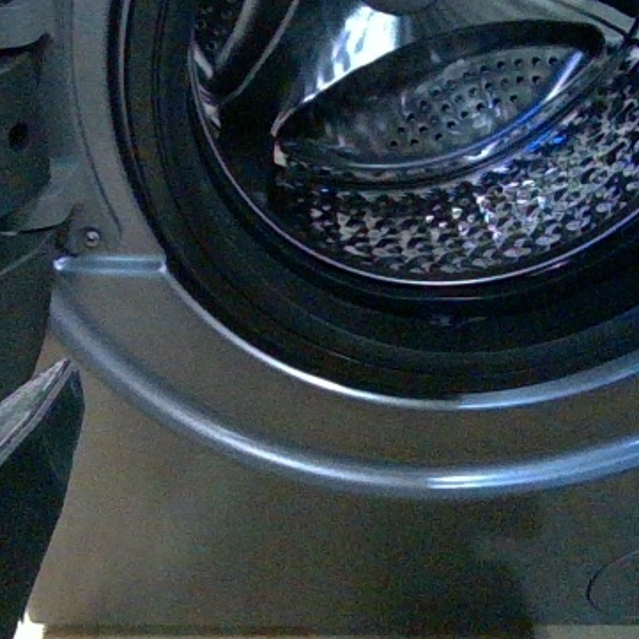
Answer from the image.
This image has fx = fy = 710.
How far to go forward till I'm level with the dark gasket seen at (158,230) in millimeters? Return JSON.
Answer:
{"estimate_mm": 258}
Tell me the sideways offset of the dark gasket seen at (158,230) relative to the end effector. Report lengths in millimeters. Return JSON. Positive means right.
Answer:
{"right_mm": -84}
